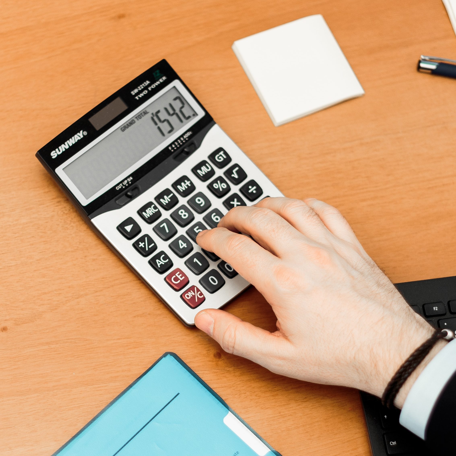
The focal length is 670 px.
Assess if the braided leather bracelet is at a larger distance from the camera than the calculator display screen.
no
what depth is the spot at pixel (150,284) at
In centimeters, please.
49.3 centimetres
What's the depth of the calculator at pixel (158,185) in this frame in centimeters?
52.4 centimetres
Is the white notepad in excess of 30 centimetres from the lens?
yes
